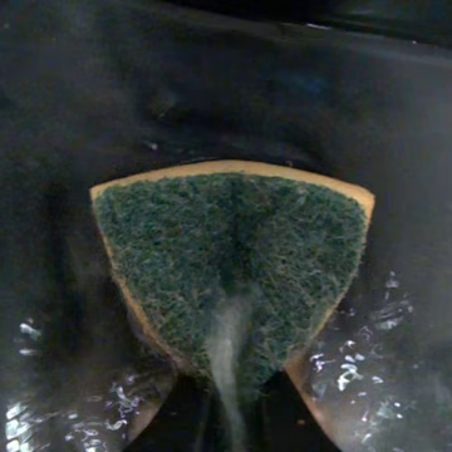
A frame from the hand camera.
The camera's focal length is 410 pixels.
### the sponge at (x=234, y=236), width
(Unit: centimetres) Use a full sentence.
The sponge at (x=234, y=236) is approximately 5.0 cm in width.

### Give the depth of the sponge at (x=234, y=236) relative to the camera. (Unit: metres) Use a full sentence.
From the lens, the sponge at (x=234, y=236) is about 0.083 m away.

